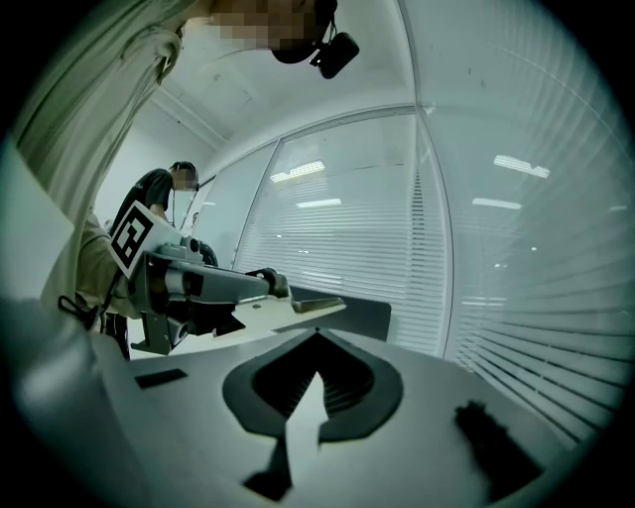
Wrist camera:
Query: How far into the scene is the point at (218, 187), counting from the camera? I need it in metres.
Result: 1.327 metres.
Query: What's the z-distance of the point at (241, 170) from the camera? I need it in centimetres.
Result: 119.9 centimetres.
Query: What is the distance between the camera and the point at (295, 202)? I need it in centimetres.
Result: 82.1 centimetres.
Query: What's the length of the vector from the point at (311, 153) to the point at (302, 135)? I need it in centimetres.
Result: 30.0 centimetres.
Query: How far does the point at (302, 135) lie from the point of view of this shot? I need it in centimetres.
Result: 99.8 centimetres.
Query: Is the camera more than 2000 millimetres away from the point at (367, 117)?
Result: No.
